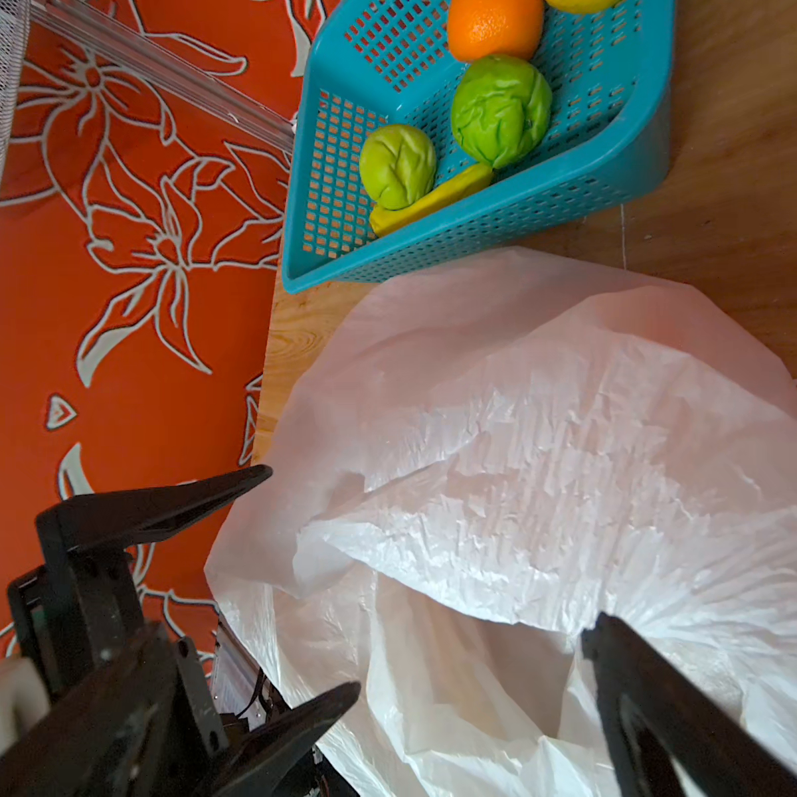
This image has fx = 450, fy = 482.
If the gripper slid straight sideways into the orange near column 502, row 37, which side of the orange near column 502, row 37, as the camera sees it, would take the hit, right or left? left
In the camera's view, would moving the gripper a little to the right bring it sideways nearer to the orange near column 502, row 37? yes
